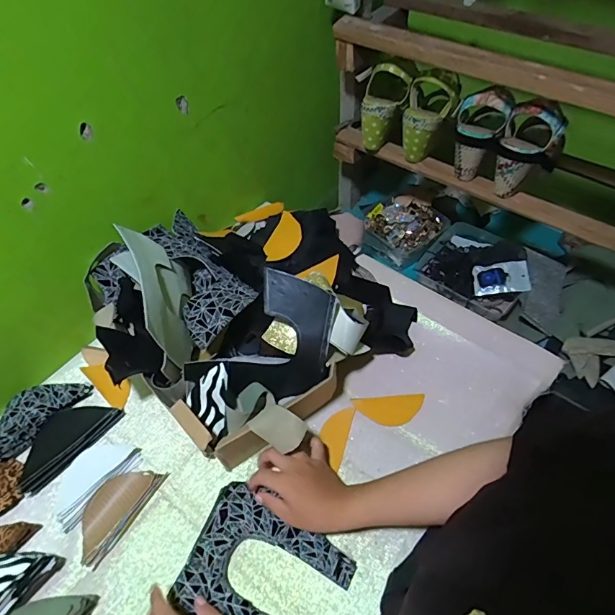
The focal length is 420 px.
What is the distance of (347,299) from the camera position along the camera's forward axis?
2.288ft

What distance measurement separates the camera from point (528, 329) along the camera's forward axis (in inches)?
31.58

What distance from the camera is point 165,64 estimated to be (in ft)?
1.881

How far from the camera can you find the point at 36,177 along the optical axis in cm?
50.6

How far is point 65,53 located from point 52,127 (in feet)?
0.263

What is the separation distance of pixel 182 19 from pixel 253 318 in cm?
41.8

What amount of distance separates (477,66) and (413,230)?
14.69 inches

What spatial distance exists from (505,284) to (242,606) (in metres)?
0.681

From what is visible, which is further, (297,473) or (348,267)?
(348,267)

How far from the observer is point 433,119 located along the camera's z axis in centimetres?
67.8

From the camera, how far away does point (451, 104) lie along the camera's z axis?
0.684m

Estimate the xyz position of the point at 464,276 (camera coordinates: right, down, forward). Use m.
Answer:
(0.310, -0.062, 0.838)

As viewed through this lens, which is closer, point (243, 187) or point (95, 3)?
point (95, 3)

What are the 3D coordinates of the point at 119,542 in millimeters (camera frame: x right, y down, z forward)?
(-235, 294, 534)

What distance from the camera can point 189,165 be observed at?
69.5 centimetres

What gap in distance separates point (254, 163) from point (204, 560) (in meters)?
0.659

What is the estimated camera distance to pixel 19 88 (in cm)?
44.9

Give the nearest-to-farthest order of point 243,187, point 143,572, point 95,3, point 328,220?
point 95,3, point 143,572, point 328,220, point 243,187

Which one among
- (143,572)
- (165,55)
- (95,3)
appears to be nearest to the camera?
(95,3)

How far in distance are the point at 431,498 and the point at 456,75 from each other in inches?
23.36

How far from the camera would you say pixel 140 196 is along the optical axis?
640 mm

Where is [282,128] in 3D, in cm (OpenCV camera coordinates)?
(-5.6, -40.1, 94.5)

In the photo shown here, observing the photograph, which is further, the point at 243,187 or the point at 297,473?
the point at 243,187
